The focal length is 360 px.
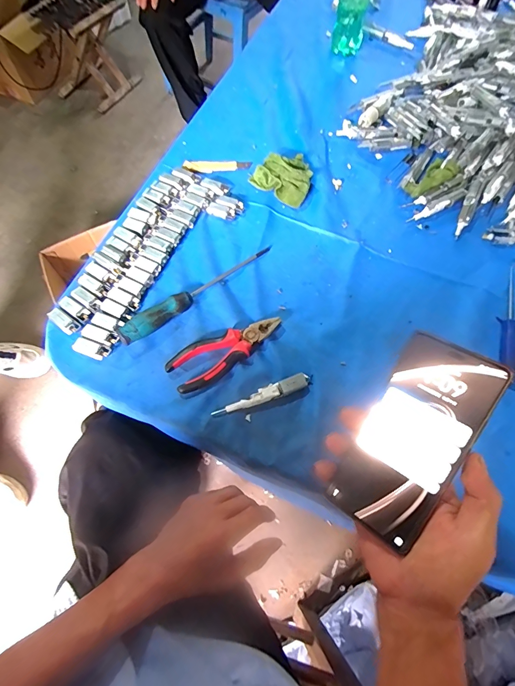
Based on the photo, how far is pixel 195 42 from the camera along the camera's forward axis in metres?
1.63

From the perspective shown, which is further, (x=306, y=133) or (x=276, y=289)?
(x=306, y=133)

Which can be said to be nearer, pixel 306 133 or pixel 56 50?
pixel 306 133

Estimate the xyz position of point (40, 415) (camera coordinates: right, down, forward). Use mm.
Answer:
(-644, 217, 1069)

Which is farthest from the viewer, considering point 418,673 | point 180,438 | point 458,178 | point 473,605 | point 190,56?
point 190,56

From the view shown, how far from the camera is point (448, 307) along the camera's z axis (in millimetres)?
512

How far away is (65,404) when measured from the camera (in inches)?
42.79

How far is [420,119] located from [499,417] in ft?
1.69

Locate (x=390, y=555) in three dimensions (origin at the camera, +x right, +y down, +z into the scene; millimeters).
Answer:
(105, 168, 285)

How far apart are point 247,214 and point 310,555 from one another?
33.11 inches

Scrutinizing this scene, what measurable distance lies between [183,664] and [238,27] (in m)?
1.72

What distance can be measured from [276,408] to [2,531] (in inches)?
38.91

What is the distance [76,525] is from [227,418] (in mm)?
205

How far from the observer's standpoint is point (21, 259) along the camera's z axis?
1311 mm

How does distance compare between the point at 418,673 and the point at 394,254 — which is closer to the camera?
the point at 418,673

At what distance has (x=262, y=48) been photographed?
781 millimetres

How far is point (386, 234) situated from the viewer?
56.4 centimetres

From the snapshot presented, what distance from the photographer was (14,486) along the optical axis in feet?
3.18

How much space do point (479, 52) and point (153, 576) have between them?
1.00 metres

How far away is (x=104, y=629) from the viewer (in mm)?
339

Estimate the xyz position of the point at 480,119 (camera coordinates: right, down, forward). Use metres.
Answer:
(0.389, -0.390, 0.628)

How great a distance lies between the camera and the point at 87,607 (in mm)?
355

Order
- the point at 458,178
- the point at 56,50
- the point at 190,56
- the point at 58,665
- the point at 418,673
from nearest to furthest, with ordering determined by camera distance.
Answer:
1. the point at 418,673
2. the point at 58,665
3. the point at 458,178
4. the point at 190,56
5. the point at 56,50
